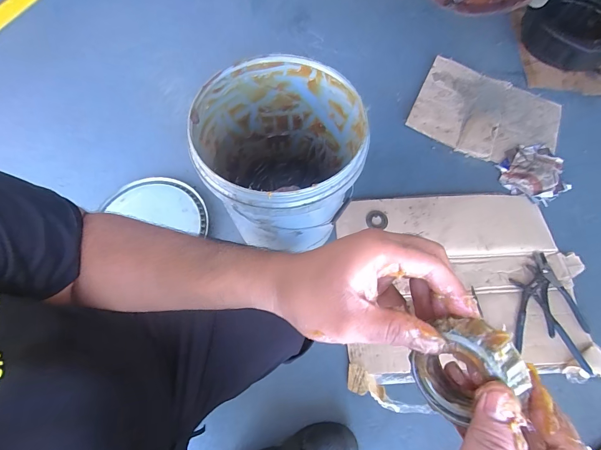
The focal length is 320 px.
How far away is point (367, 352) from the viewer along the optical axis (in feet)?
2.40

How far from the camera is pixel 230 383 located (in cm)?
46.4

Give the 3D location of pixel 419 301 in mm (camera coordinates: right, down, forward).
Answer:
(90, 58, 240)

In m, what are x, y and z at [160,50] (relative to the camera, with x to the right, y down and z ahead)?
(-0.523, -0.654, 1.189)

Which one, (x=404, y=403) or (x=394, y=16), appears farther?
(x=394, y=16)

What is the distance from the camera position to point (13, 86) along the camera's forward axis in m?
1.22

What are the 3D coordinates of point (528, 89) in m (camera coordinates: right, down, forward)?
(0.831, -0.494, 1.161)

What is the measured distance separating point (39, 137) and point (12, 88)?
31.6 cm

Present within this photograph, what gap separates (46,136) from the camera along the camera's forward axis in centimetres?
108.9

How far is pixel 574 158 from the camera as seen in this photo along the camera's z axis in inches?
40.45

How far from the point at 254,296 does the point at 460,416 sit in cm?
16.1

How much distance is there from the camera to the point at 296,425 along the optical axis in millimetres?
688

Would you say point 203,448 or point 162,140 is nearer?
point 203,448

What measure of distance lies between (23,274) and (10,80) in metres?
1.48

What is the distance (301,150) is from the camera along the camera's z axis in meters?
0.83

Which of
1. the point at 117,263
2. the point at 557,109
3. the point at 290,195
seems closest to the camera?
the point at 117,263

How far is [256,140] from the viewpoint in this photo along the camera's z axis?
2.615ft

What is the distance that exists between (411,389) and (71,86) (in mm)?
1470

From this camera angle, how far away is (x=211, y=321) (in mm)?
437

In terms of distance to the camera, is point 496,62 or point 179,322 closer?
point 179,322

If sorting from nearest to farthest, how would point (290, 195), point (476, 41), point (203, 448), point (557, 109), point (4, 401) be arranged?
1. point (4, 401)
2. point (290, 195)
3. point (203, 448)
4. point (557, 109)
5. point (476, 41)

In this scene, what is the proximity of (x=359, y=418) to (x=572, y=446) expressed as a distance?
594 mm

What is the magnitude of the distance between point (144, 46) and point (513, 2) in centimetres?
118.3
